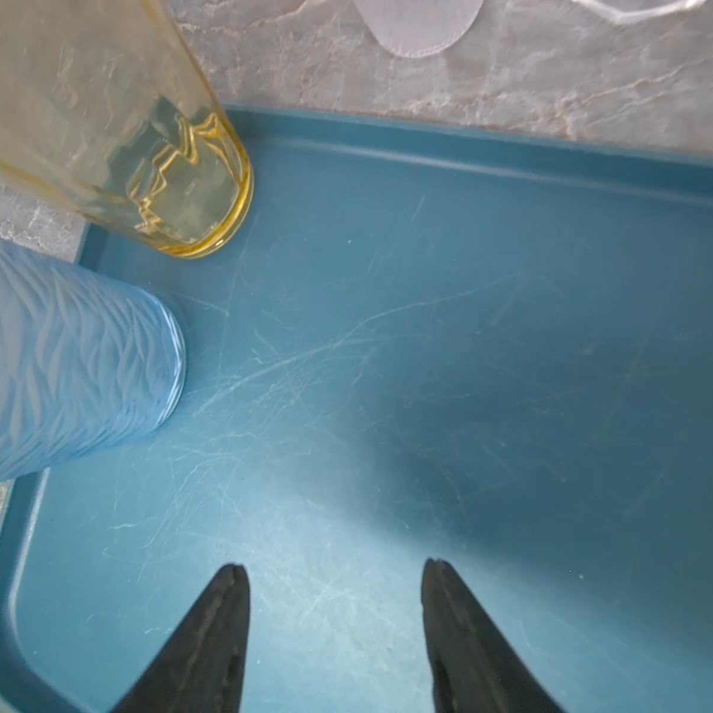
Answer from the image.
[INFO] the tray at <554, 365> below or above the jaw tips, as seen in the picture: Above
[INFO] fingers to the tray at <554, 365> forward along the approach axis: 0.06 metres
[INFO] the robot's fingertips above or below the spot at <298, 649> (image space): Above
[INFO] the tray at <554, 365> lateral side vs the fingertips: Right
